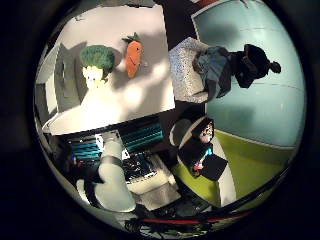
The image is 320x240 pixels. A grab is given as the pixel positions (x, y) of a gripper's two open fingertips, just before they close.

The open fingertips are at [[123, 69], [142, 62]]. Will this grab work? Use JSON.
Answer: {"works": true}

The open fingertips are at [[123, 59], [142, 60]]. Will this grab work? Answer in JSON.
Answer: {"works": true}

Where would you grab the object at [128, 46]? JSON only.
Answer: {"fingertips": [[123, 58], [142, 60]]}

